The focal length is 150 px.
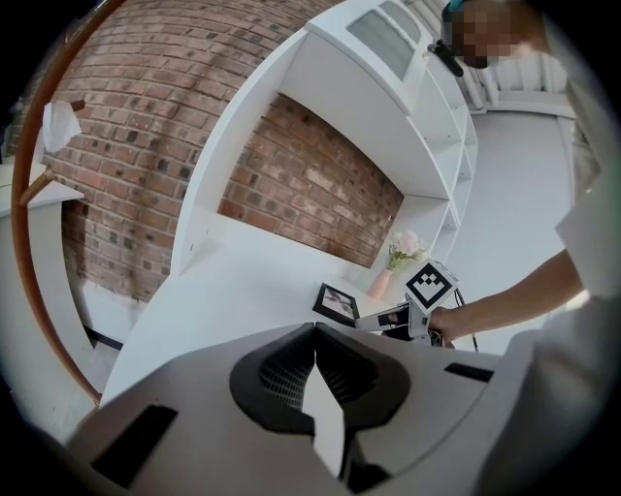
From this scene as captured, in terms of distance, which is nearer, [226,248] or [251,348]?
[251,348]

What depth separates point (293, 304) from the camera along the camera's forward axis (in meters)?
0.293

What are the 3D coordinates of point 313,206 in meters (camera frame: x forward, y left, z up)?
(0.569, -0.007, 0.171)

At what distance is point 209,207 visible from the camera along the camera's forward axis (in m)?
0.267

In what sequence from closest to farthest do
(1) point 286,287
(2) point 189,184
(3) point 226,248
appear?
(2) point 189,184, (1) point 286,287, (3) point 226,248

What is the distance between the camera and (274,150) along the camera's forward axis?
43.7cm

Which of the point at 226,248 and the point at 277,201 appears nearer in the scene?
the point at 226,248

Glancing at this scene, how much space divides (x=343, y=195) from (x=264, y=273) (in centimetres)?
46.5

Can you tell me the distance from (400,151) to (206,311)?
629 mm

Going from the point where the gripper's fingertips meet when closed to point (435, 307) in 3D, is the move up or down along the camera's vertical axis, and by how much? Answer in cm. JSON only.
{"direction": "down", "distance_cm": 3.0}

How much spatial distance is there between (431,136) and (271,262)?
0.928 m

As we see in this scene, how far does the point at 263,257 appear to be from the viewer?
453 millimetres

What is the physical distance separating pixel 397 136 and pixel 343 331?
1.644 feet

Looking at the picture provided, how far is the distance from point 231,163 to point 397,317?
0.478 m

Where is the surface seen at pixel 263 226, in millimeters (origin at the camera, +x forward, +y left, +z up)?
(516, 177, 86)

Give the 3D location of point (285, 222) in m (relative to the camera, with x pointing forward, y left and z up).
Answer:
(0.546, 0.100, 0.104)

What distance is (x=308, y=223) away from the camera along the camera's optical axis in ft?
1.919

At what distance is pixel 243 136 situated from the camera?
0.270 metres

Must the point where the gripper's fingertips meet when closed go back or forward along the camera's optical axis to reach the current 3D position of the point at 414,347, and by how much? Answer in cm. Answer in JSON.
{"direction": "back", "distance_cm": 4.9}

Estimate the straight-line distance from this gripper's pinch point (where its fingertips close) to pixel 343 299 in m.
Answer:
0.311

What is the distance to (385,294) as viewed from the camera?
1.946 ft

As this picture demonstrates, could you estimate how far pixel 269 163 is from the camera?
0.447 metres

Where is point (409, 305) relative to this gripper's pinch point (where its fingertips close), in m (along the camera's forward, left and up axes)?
(0.085, -0.143, -0.033)

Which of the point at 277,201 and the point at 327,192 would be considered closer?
the point at 277,201

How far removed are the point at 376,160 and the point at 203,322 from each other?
690 millimetres

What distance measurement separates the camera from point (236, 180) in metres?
0.426

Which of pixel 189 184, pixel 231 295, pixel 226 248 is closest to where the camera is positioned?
pixel 189 184
